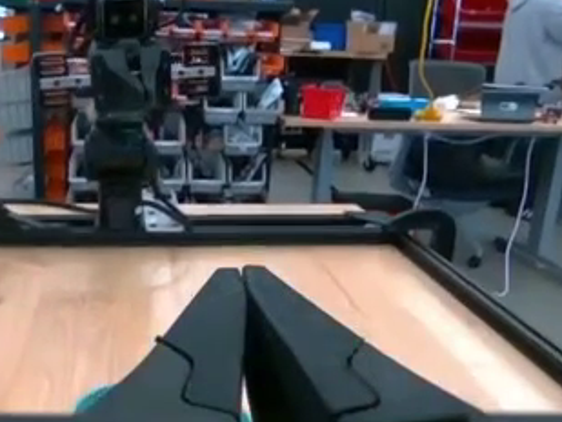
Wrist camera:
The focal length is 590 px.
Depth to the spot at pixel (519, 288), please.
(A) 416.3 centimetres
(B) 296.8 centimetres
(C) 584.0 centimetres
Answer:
B
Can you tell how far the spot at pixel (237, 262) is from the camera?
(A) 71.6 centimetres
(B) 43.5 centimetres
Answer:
A
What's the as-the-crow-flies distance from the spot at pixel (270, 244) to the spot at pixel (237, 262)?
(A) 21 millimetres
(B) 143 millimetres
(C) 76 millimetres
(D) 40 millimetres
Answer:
C
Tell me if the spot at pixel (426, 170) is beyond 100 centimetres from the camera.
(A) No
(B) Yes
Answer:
B
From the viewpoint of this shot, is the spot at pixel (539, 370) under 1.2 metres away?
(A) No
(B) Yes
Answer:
B
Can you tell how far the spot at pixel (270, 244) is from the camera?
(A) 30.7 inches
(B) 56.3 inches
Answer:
A
